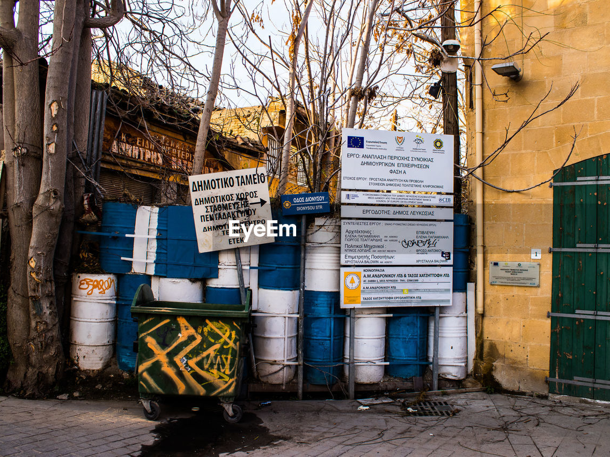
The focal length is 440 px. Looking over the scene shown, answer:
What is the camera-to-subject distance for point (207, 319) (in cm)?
478

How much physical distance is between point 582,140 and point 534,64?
4.05ft

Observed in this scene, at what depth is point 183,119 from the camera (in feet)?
33.7

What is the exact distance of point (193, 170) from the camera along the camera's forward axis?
6.71 meters

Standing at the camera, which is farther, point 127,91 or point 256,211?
point 127,91

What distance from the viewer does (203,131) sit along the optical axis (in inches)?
269

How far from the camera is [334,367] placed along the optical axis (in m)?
5.76

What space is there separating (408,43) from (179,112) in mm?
4971

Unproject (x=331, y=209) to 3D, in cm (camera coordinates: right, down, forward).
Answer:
(35, -26, 582)

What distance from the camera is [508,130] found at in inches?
234

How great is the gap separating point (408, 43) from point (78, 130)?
19.0ft

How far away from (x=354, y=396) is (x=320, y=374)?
20.7 inches

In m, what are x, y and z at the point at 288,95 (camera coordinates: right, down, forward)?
(-0.31, -2.48, 8.19)

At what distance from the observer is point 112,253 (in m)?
5.98

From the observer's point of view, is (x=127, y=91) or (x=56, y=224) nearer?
(x=56, y=224)

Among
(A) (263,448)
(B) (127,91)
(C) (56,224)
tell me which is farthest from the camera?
(B) (127,91)

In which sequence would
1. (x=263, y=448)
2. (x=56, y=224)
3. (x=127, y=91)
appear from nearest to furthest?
(x=263, y=448) < (x=56, y=224) < (x=127, y=91)

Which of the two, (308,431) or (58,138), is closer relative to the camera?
(308,431)

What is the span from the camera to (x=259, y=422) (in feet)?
15.8

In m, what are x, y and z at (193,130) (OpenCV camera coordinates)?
(-2.84, -2.51, 11.31)

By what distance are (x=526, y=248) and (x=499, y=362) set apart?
156cm

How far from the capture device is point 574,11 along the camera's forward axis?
5616 millimetres

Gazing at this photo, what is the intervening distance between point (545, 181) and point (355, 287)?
111 inches
